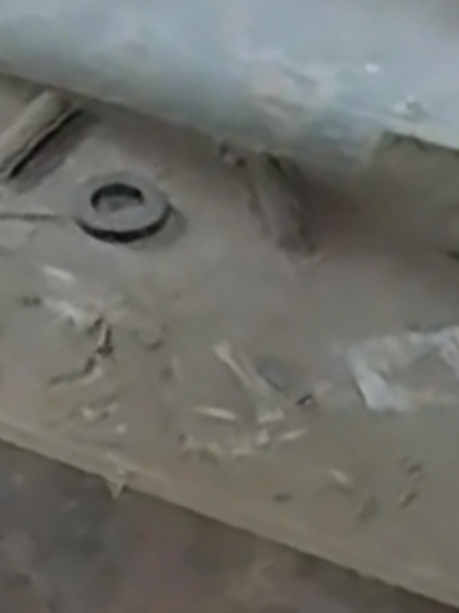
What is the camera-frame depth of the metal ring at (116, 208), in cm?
83.9
